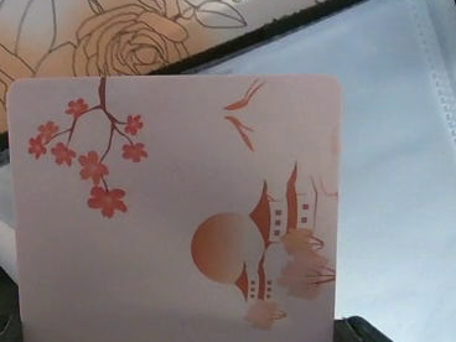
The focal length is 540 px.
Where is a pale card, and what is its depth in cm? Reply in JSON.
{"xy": [174, 167], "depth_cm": 8.7}
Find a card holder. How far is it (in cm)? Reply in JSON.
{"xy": [444, 279], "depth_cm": 14.1}
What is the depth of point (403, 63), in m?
0.123
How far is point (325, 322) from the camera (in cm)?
9.1
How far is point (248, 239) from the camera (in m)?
0.089
